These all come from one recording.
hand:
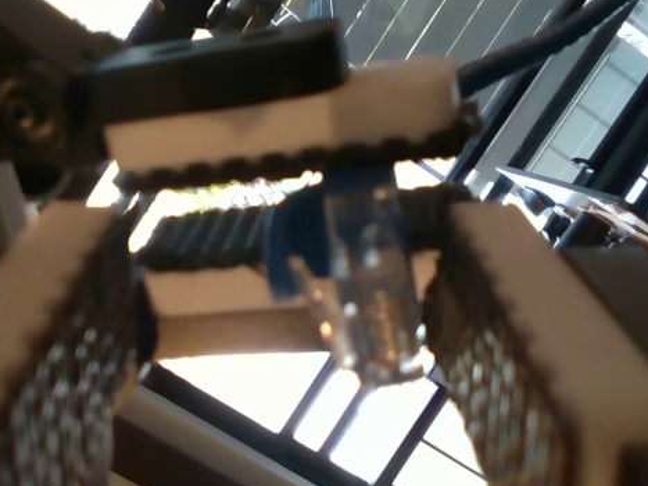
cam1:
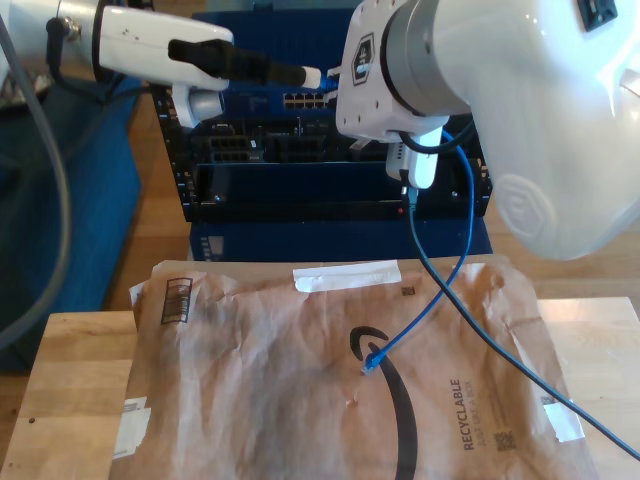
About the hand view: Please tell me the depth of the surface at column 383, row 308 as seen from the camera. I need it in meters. The depth is 0.12 meters.
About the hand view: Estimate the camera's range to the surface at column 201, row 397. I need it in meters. 2.30 meters from the camera.
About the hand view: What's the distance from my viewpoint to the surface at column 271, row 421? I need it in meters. Depth: 2.44 meters.
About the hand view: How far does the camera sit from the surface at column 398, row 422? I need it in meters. I'd estimate 2.50 meters.
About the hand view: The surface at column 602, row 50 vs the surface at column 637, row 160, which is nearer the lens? The closer one is the surface at column 637, row 160.
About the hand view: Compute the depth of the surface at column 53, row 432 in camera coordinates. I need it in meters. Close to 0.07 meters.
